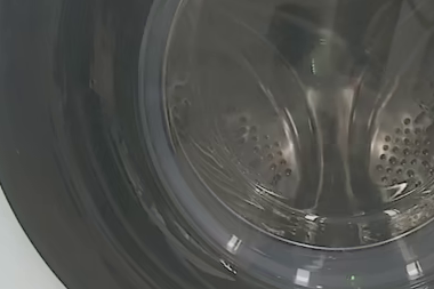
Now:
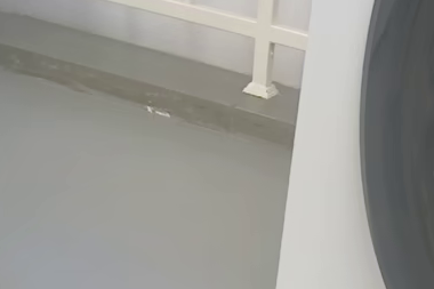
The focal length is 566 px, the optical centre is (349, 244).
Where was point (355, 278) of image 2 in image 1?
out of view
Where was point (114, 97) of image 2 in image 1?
out of view
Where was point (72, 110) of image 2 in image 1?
out of view
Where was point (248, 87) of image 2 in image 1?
out of view
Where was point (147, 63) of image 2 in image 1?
out of view
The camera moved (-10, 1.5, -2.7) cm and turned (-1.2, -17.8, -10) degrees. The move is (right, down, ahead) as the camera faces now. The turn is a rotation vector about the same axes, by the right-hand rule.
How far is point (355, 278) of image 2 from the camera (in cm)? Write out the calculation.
In image 1: out of view, so can't triangulate
Estimated depth ≈ 54.4 cm
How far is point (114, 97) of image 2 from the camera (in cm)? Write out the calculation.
In image 1: out of view, so can't triangulate
Estimated depth ≈ 131.2 cm
